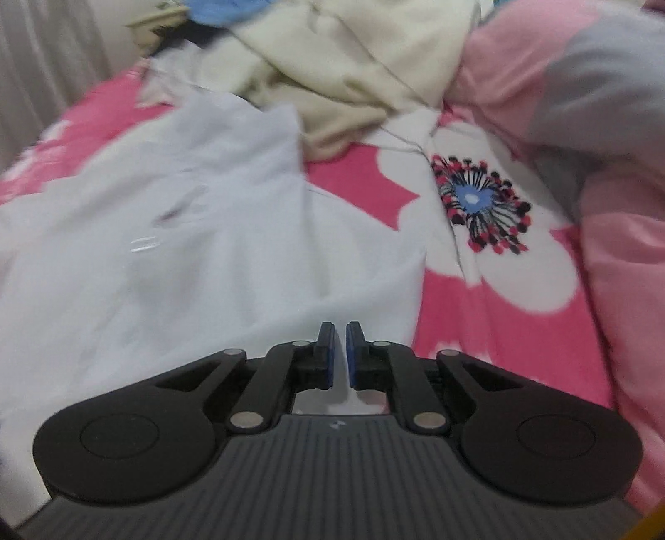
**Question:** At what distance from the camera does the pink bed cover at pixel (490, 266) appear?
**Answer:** 21.1 cm

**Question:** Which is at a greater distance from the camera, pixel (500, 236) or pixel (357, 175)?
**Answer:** pixel (357, 175)

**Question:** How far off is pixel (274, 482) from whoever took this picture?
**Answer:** 4.0 cm

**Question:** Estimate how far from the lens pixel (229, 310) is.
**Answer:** 18.1 cm

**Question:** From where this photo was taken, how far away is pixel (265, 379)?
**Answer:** 7.0 cm

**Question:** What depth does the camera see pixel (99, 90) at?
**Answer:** 47.2 cm

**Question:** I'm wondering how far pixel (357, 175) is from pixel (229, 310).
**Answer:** 16.3 cm

